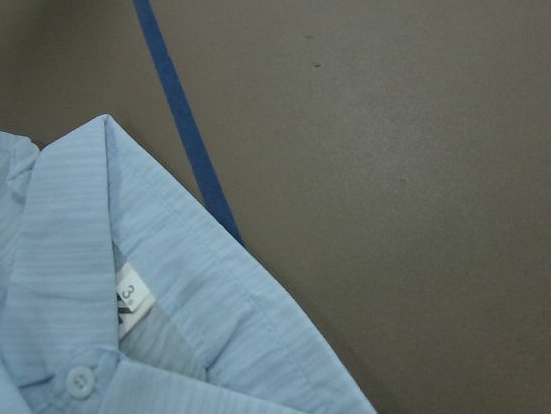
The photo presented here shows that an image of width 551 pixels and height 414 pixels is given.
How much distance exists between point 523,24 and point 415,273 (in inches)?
5.40

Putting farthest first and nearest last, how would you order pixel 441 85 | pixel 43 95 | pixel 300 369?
pixel 43 95
pixel 441 85
pixel 300 369

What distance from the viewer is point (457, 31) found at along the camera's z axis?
0.229 metres

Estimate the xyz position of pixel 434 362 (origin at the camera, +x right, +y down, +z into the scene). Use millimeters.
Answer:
(56, 55, 166)

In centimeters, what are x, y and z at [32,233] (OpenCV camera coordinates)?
(-12.0, 1.3, 22.7)

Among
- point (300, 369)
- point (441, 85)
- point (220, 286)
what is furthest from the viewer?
point (441, 85)

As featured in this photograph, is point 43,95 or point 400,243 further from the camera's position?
point 43,95

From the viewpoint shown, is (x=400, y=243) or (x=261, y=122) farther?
(x=261, y=122)

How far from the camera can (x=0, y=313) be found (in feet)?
0.701

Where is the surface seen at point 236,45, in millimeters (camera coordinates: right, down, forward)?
(-22, -90, 255)

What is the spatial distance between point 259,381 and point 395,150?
0.113 meters

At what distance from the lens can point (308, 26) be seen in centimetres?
25.0

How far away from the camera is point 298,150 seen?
21.8cm

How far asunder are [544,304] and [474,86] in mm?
101

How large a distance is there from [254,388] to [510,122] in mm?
154

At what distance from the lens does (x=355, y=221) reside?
19.6 cm

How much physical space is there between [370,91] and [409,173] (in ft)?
0.160

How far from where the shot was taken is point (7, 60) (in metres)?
0.291

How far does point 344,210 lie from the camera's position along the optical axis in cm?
19.9

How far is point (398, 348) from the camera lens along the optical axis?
0.559 feet

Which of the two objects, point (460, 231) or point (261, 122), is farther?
point (261, 122)

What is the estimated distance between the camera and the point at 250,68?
0.246 meters
